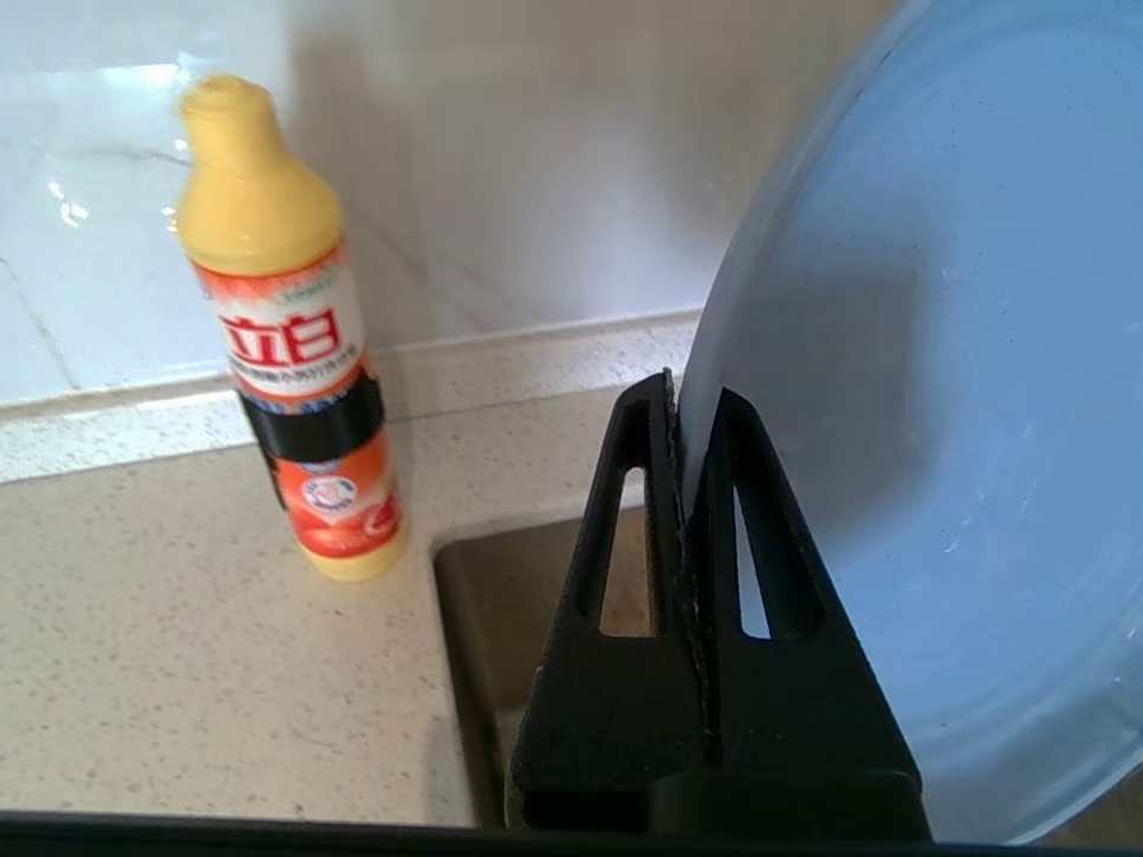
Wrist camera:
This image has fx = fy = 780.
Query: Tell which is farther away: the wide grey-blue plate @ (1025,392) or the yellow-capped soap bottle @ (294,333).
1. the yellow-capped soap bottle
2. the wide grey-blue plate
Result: 1
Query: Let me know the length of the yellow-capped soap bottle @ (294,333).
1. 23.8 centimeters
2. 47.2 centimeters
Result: 1
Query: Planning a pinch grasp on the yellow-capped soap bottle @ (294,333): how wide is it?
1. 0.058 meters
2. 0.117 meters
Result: 1
